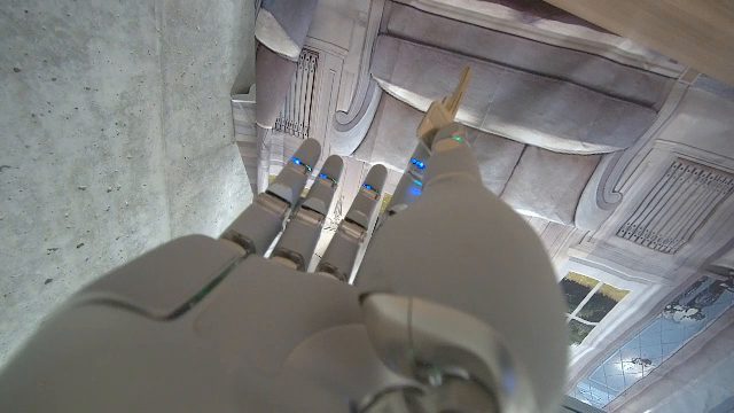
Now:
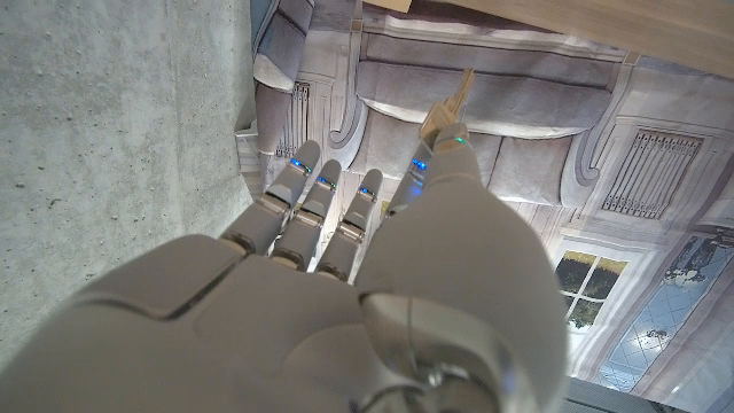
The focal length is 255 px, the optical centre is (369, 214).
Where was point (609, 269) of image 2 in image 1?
[609, 295]
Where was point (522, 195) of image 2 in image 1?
[535, 209]
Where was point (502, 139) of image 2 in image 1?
[526, 147]
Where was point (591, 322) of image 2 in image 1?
[579, 342]
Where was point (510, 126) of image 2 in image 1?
[537, 134]
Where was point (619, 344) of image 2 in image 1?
[602, 365]
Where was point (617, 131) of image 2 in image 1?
[652, 156]
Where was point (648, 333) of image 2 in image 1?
[633, 359]
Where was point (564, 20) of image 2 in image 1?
[627, 20]
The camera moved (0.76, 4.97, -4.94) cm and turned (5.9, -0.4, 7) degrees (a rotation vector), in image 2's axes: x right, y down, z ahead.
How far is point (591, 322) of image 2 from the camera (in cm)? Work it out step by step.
In image 1: (579, 342)
Lens distortion: small, but non-square pixels can throw off triangulation
Depth by eye ~ 79.0 cm
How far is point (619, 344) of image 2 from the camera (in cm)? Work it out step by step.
In image 1: (602, 365)
Lens distortion: small, but non-square pixels can throw off triangulation
Depth by eye ~ 81.6 cm
